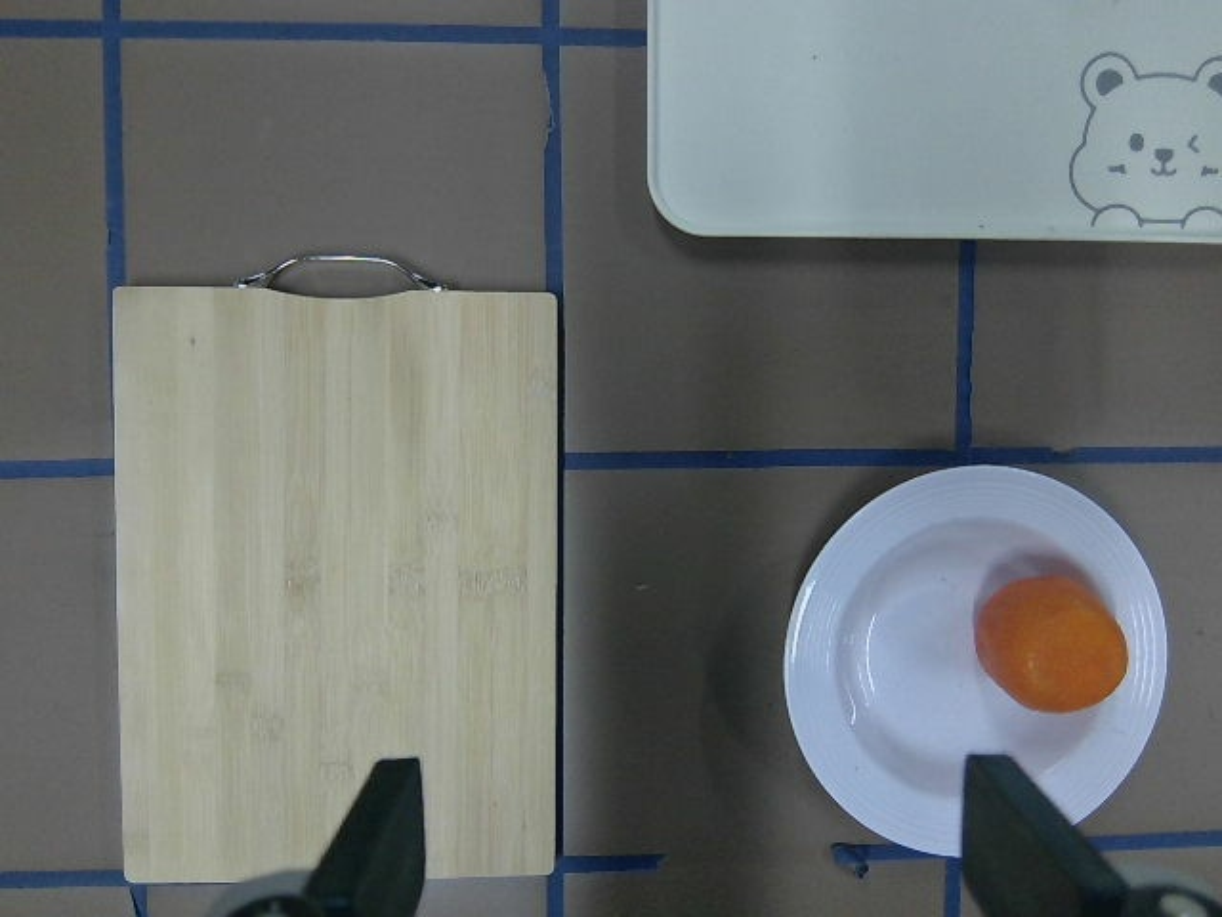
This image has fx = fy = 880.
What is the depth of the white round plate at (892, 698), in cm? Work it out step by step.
Actual size ≈ 22.2 cm
Edges: (789, 706), (1159, 605)
Size in pixels = √((1159 − 789)² + (706 − 605)²) = 384 px
Distance = focal length × actual size / size in pixels = 880 × 22.2 / 384 = 50.9 cm
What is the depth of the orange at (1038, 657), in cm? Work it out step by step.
Actual size ≈ 7.0 cm
Edges: (1005, 691), (1097, 599)
Size in pixels = √((1097 − 1005)² + (691 − 599)²) = 130 px
Distance = focal length × actual size / size in pixels = 880 × 7.0 / 130 = 47.4 cm
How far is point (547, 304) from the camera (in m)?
0.493
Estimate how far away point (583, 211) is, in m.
0.503
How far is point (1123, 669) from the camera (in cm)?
46.5
